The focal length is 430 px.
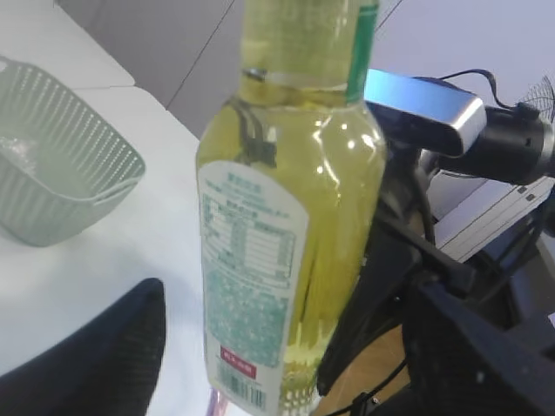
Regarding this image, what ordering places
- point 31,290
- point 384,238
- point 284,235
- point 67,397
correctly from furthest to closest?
point 31,290, point 384,238, point 284,235, point 67,397

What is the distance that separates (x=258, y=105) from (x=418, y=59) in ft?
3.422

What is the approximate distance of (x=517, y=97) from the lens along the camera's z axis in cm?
104.5

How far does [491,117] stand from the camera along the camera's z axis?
0.292 metres

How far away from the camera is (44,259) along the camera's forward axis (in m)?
0.468

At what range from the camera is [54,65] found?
73.6cm

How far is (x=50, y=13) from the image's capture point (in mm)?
858

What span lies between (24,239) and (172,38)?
89.2cm

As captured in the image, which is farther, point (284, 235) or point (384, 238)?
point (384, 238)

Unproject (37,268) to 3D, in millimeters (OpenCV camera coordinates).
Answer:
(-251, 63, 456)

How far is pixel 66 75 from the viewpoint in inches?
29.08

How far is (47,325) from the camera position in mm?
419

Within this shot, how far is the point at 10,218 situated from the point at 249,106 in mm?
403

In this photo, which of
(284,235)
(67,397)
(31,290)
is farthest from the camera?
(31,290)

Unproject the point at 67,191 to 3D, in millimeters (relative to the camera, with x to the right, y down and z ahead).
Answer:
(-264, -22, 542)

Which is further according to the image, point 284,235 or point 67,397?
point 284,235

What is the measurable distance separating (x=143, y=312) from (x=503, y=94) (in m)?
1.154

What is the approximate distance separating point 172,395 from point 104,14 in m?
1.129

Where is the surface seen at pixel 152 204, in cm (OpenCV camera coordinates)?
(-18.6, -0.5, 63.7)

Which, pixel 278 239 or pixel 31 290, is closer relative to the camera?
pixel 278 239

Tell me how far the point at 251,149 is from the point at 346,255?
0.057m

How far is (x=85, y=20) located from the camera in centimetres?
122.7

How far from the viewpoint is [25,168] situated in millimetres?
506
